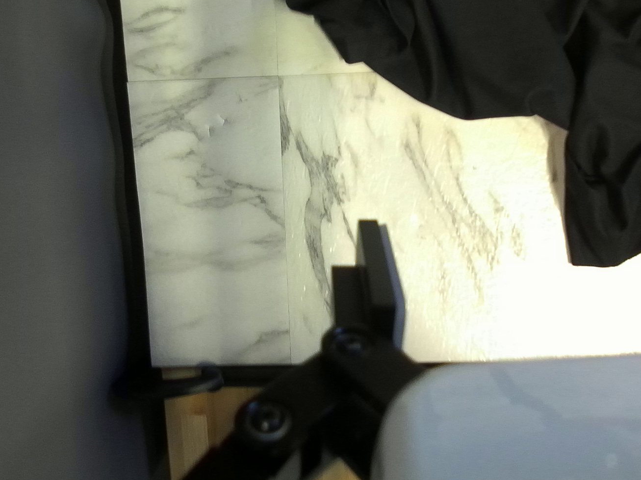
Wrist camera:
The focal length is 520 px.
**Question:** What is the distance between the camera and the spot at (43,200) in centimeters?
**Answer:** approx. 44.1 cm

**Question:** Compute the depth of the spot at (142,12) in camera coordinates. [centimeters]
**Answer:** approx. 53.6 cm

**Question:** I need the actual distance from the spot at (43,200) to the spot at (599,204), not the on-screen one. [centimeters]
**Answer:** approx. 50.8 cm

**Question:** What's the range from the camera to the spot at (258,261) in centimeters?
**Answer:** approx. 57.7 cm

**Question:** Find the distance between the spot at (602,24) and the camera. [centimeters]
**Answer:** approx. 48.9 cm

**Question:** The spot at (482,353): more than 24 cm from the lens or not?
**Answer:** yes

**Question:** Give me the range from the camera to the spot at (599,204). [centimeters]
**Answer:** approx. 53.1 cm

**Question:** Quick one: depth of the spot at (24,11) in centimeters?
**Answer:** approx. 42.5 cm

